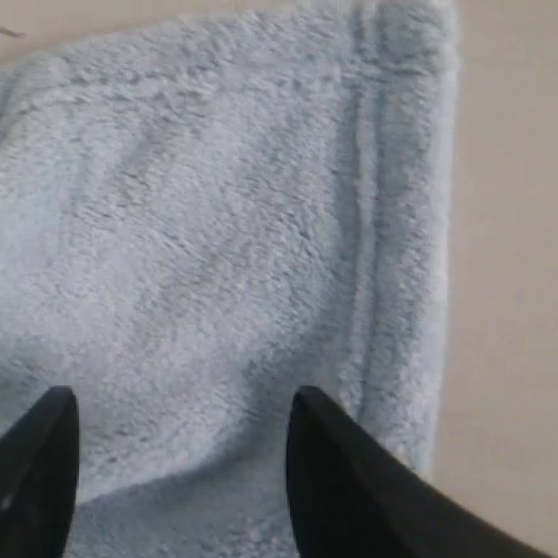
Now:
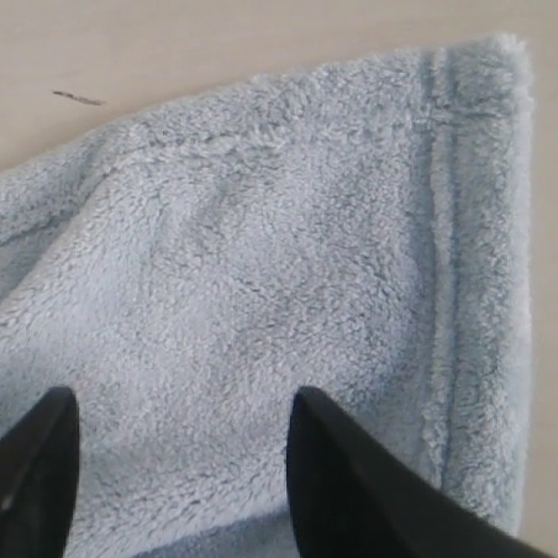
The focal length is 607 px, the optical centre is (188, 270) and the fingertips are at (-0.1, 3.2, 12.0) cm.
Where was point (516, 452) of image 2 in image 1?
[427, 414]
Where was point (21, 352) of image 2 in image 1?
out of view
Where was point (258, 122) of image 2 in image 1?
[186, 66]
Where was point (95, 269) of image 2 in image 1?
[11, 215]
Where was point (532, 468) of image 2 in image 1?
[441, 430]
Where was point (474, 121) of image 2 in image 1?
[401, 78]
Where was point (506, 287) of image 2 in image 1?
[425, 249]
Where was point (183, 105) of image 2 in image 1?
[107, 41]
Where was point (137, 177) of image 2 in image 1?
[57, 116]
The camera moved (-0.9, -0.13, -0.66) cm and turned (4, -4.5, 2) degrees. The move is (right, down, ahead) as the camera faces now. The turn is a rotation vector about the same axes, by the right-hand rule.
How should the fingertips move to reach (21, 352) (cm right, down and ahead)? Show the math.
Match in image 1: out of view, so can't triangulate
Depth by eye: about 17.0 cm
Right of the camera = (x - centre x) * depth / focal length = (21 - 188) * 17.0 / 607 = -4.7 cm
Down from the camera = (y - centre y) * depth / focal length = (352 - 270) * 17.0 / 607 = 2.3 cm
From the fingertips = (right, down, depth) - fingertips = (-4.7, 2.3, 17.0) - (-0.1, 3.2, 12.0) = (-4.6, -0.9, 5.0) cm
Between the fingers? no
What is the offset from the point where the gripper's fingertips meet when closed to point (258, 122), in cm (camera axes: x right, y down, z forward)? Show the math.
Match in image 1: (186, 66)
Lens distortion: small
With the camera's turn undone = (186, 66) rotated by (-4, 4.5, -2) degrees = (227, 111)
Parallax in x = 227 - 258 = -31 px
Pixels from centre = 227 - 188 = 39 px
Depth = (focal length * move right - pixels from centre * move ahead) / parallax = (607 * (-0.9) - 39 * (-0.66)) / (-31) = (-546.3 - (-25.74)) / (-31) = -520.56 / (-31) = 16.8 cm
Right of the camera = (x - centre x) * depth / focal length = (258 - 188) * 16.8 / 607 = 1.9 cm
Down from the camera = (y - centre y) * depth / focal length = (122 - 270) * 16.8 / 607 = -4.1 cm
From the fingertips = (right, down, depth) - fingertips = (1.9, -4.1, 16.8) - (-0.1, 3.2, 12.0) = (2.0, -7.3, 4.8) cm
Between the fingers? no
